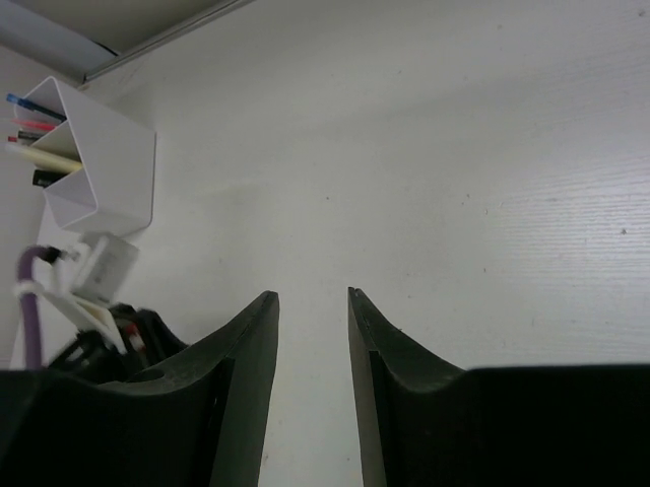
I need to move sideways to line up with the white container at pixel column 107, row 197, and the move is 25 centimeters left.
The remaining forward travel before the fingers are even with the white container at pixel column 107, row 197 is 26 centimeters.
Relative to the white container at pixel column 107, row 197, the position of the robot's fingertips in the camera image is lower.
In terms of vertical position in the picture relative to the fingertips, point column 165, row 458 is further down.
